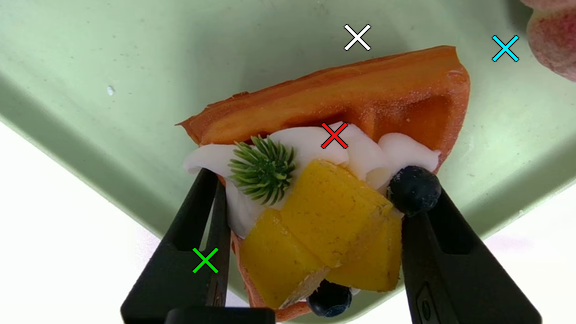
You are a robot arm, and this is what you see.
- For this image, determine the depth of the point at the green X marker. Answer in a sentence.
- The point at the green X marker sits 3.1 inches from the camera.
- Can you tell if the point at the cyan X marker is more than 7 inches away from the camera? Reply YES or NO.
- NO
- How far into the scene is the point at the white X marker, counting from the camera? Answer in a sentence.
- Looking through the camera, the point at the white X marker is about 4.4 inches away.
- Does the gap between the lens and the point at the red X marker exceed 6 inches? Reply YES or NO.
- NO
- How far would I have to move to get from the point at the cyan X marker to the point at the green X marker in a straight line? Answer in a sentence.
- The estimated distance from the point at the green X marker to the point at the cyan X marker is 4.7 inches.
